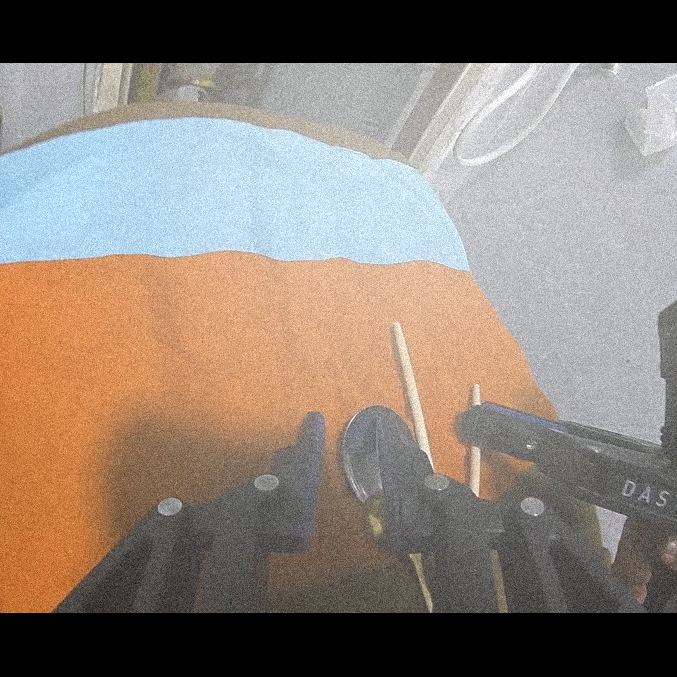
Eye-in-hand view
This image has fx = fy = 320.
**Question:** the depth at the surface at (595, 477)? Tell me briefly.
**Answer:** Roughly 79 mm.

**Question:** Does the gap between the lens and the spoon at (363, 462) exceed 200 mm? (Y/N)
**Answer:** N

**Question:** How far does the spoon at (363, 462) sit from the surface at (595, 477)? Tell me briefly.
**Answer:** Looks like 91 mm.

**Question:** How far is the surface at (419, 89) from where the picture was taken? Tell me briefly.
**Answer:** Approximately 816 mm.

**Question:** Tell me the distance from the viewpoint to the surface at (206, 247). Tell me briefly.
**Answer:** It's about 147 mm away.

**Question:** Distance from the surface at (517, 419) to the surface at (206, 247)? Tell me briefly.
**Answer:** Looks like 172 mm.

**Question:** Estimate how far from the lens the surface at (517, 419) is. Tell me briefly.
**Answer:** The depth is 128 mm.

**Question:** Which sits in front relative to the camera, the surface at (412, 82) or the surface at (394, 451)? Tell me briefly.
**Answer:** The surface at (394, 451) is closer.

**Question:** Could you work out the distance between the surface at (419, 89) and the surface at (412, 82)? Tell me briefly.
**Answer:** Roughly 33 mm.

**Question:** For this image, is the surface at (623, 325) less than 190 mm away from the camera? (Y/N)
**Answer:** N

